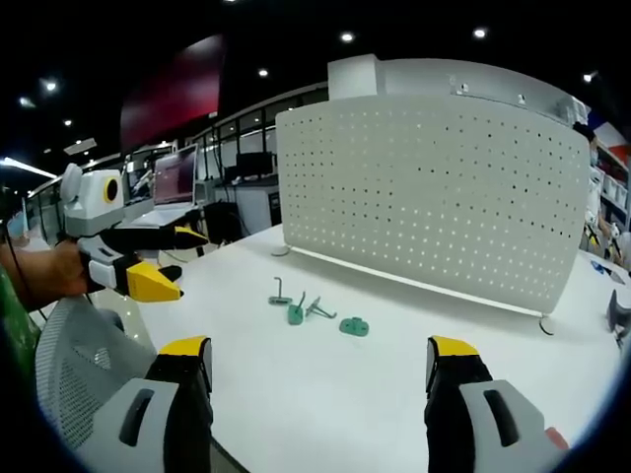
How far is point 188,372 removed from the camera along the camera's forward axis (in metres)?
0.06

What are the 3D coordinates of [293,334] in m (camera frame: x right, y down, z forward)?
(-0.038, 0.137, 0.293)

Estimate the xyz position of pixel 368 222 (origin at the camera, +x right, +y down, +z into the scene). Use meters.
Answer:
(0.100, -0.044, 0.414)

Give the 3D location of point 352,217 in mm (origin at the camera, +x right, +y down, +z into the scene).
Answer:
(71, -56, 432)

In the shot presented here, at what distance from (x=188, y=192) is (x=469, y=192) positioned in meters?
0.84

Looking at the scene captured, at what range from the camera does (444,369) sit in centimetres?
6.1

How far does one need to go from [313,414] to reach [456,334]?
0.805 ft

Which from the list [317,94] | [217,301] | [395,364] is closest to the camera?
[395,364]

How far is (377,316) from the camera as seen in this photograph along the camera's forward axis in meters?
0.32

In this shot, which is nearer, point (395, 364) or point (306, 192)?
point (395, 364)

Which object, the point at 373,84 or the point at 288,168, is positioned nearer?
the point at 288,168

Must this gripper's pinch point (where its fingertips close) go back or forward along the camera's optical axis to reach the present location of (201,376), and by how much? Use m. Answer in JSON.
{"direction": "back", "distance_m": 0.059}

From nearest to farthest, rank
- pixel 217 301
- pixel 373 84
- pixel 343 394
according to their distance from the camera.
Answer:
pixel 343 394, pixel 217 301, pixel 373 84

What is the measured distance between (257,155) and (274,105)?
6.405 feet

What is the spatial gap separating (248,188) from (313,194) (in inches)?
81.35

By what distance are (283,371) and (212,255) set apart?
1.453ft

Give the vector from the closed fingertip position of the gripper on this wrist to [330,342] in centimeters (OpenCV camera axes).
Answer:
(0.6, 8.7, 15.0)

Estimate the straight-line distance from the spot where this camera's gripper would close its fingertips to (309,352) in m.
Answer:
0.17

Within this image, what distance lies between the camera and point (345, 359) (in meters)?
0.25

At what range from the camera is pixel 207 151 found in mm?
4808

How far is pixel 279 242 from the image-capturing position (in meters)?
0.63

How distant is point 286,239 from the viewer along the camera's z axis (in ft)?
1.90

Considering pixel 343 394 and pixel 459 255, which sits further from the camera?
pixel 459 255

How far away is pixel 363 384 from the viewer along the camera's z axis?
8.11 inches

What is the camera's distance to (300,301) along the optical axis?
0.37 meters

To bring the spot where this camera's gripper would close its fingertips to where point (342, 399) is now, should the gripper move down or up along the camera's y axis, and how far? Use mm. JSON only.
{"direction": "down", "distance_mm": 124}

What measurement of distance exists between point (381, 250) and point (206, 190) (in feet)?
15.69
